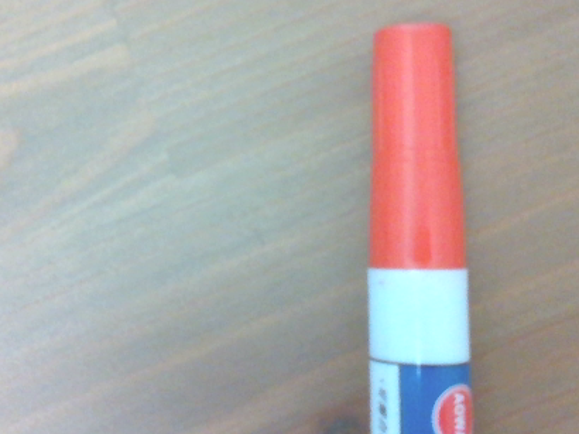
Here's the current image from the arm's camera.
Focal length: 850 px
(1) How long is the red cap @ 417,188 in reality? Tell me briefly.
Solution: It measures roughly 4 cm.
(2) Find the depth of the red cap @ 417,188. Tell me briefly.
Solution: About 14 cm.
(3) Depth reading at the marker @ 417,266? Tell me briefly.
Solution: The depth is 13 cm.
